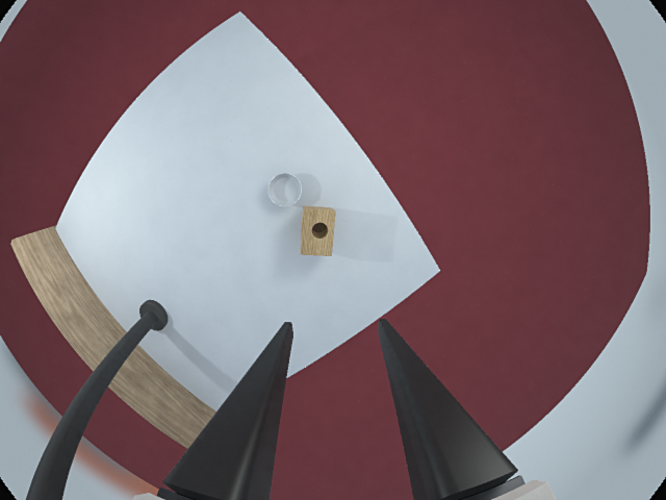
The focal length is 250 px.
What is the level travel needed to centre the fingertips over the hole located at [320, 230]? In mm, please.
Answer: about 12 mm
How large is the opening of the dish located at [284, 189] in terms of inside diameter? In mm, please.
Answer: about 67 mm
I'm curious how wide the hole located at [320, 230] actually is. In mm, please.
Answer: about 32 mm
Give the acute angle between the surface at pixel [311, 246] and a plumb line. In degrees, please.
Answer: about 90 degrees
